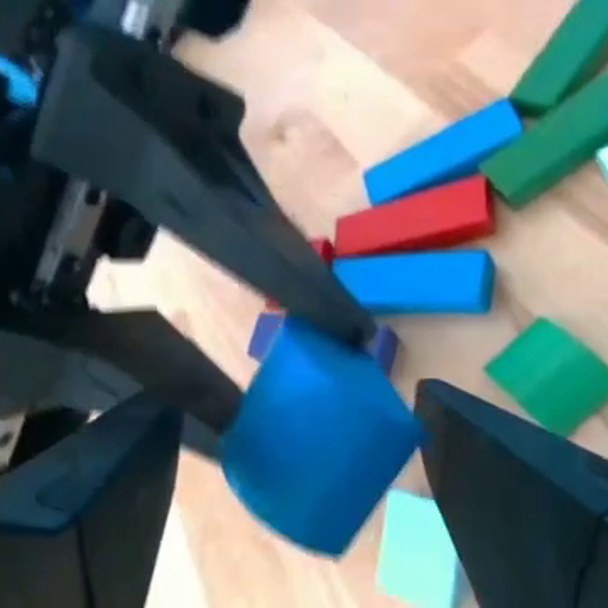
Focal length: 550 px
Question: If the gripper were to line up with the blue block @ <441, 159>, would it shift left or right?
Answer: right

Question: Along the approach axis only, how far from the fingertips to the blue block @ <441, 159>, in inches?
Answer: 6.9 inches

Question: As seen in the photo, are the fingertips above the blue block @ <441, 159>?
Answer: no

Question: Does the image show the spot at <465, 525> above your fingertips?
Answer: no

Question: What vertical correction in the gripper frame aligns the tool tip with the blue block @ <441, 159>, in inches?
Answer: 1.3 inches up

